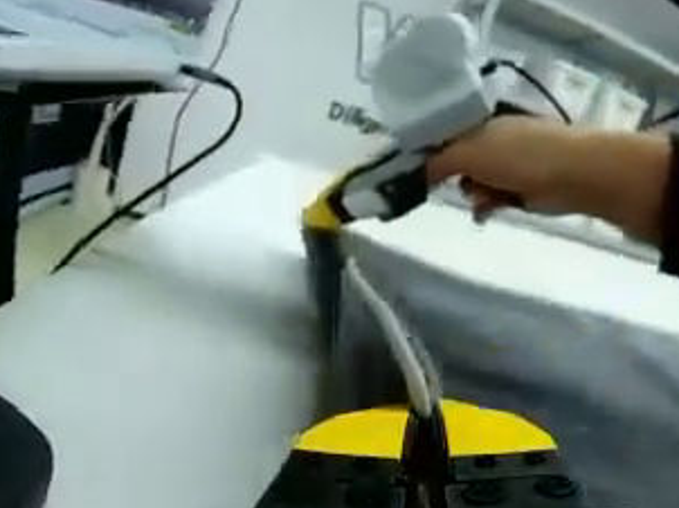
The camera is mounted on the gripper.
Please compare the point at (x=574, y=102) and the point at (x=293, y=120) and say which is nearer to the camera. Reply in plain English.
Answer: I'd say the point at (x=574, y=102).
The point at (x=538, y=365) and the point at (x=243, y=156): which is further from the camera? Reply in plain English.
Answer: The point at (x=243, y=156), I'd say.
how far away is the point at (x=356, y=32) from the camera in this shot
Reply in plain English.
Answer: About 8.7 ft.
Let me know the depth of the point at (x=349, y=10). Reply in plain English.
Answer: 8.5 ft, roughly.
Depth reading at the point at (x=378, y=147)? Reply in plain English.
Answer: About 9.4 ft.
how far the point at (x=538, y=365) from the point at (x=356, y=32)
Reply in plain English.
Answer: Around 9.0 ft, point to point.
